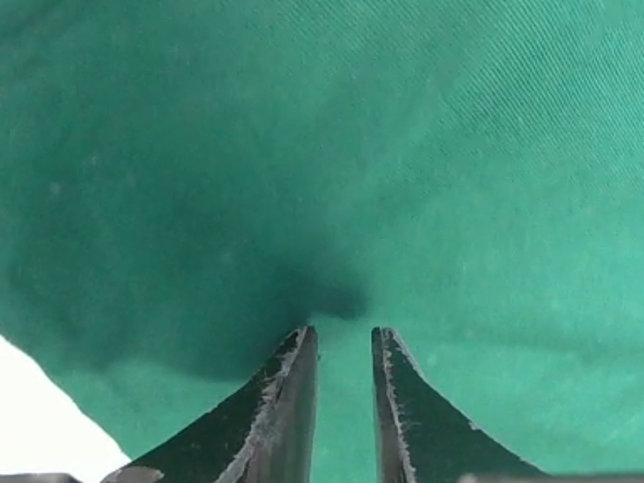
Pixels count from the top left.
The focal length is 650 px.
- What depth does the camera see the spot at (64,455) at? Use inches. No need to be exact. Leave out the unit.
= 6
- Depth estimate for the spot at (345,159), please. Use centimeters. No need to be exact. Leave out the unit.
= 13
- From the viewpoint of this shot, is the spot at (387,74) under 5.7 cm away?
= no
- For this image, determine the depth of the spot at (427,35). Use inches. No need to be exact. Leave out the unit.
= 5
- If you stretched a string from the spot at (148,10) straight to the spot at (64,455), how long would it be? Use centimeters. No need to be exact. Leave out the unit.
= 11
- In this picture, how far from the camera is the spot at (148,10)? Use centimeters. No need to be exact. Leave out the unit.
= 10
